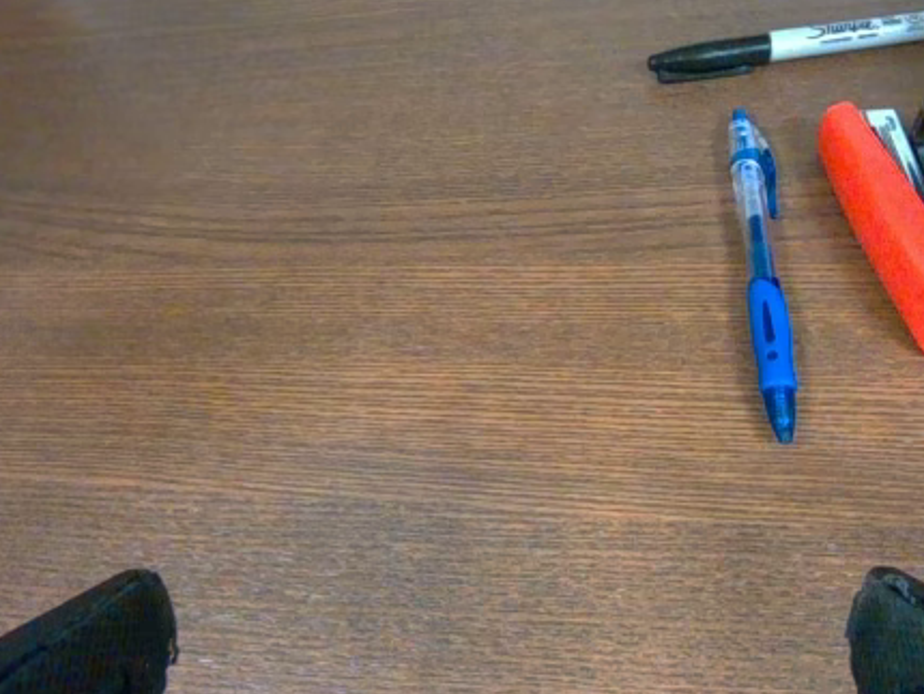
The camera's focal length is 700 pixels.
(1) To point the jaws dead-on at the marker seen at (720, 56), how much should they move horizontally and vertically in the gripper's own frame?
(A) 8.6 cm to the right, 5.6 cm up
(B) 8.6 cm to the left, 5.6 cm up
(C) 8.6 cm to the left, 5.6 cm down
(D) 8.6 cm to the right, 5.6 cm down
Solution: A
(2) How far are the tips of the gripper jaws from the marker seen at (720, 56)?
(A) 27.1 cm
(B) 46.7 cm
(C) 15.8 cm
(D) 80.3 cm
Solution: A
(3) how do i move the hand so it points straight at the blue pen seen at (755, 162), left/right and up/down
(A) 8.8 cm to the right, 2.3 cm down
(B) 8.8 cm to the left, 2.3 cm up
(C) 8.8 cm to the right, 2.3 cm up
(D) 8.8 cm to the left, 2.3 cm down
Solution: C
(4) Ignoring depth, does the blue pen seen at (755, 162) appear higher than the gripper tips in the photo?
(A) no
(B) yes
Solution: B
